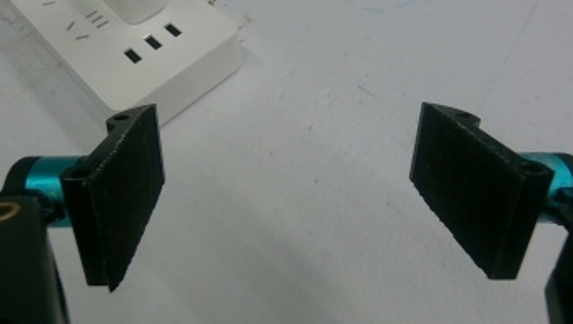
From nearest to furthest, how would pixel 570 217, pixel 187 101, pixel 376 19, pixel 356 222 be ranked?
pixel 570 217 → pixel 356 222 → pixel 187 101 → pixel 376 19

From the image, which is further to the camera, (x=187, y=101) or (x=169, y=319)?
(x=187, y=101)

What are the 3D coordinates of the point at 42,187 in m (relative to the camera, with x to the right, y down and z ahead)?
(-0.055, 0.006, 0.077)

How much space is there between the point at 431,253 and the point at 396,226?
20mm

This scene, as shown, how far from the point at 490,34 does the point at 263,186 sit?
0.188m

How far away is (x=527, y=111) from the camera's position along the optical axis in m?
0.222

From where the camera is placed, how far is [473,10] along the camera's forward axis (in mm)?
260

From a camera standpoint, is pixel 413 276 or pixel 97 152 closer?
pixel 97 152

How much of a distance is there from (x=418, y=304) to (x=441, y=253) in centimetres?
2.8

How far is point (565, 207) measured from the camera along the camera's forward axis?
0.080 m

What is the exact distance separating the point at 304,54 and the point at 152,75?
0.100m

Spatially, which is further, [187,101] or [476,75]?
[476,75]

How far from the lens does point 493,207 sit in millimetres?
83

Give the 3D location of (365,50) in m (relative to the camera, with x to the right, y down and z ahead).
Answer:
(0.051, -0.073, 0.239)

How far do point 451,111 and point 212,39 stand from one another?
14.3cm

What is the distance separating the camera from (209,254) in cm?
17.5

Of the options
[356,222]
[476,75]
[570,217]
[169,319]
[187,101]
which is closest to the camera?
[570,217]

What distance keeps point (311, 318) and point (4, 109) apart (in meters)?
0.216

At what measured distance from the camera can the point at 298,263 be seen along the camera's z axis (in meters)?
0.176

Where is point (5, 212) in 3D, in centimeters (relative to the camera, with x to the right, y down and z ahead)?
(-5.5, 1.0, 6.7)

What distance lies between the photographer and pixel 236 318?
163 mm

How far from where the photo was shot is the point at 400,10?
0.258 m

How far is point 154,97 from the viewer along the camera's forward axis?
7.30 inches
